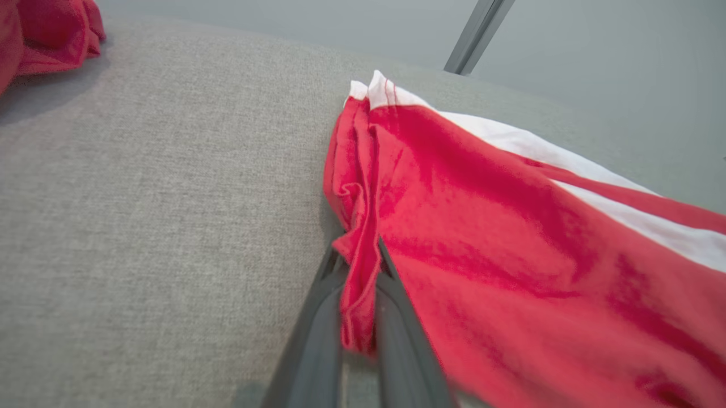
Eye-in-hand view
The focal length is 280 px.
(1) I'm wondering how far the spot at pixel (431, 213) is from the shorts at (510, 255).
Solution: around 0.043 m
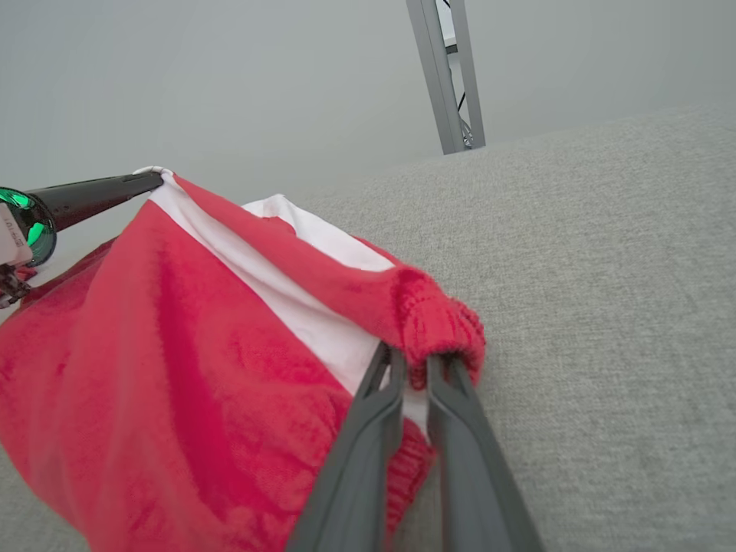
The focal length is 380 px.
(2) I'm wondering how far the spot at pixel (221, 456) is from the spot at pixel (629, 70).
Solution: around 0.626 m
